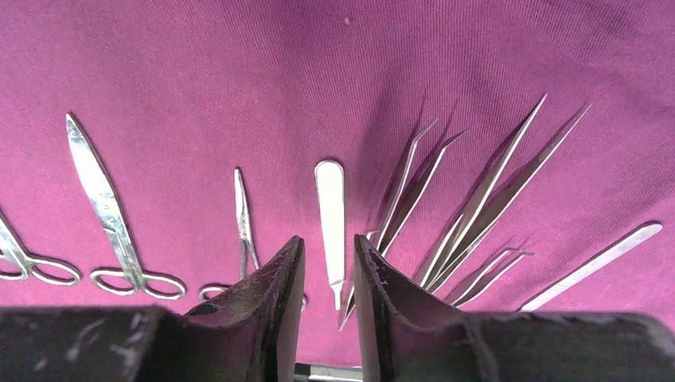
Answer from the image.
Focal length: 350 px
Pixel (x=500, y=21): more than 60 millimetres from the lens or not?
yes

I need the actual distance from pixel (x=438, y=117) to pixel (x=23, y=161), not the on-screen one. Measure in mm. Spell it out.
one hundred fifty-eight millimetres

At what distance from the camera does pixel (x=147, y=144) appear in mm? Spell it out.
one hundred twenty-five millimetres

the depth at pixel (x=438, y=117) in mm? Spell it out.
one hundred fifteen millimetres

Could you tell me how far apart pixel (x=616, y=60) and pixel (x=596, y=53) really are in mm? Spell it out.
seven millimetres

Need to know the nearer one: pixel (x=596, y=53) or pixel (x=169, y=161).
pixel (x=596, y=53)

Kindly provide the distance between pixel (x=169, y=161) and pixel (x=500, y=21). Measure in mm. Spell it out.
one hundred twenty millimetres

